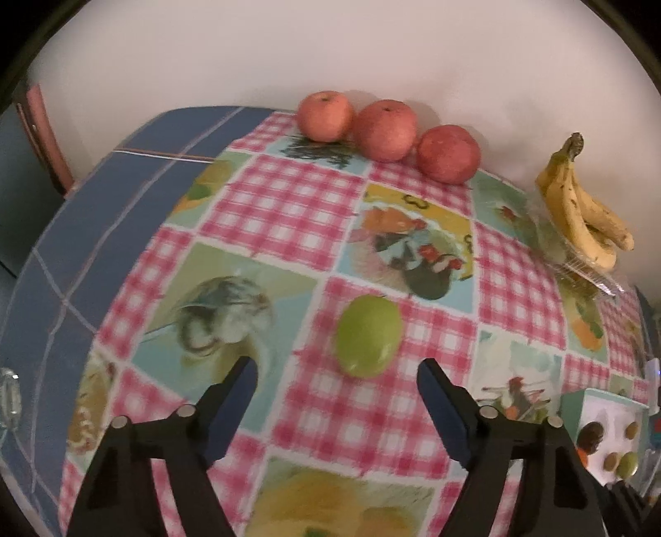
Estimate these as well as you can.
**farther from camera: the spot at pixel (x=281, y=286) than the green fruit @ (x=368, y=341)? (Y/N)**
Y

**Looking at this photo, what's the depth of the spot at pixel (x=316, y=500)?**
Approx. 12 centimeters

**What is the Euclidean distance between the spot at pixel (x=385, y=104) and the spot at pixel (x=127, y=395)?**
Approx. 36 centimeters

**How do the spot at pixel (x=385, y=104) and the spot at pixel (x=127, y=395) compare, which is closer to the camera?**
The spot at pixel (x=127, y=395)

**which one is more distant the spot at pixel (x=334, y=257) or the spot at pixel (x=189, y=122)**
The spot at pixel (x=189, y=122)

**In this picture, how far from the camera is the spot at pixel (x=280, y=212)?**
Approx. 20 centimeters

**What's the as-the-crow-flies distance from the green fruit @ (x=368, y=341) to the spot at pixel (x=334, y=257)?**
Approx. 8 centimeters

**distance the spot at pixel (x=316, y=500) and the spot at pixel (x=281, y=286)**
Approx. 15 centimeters

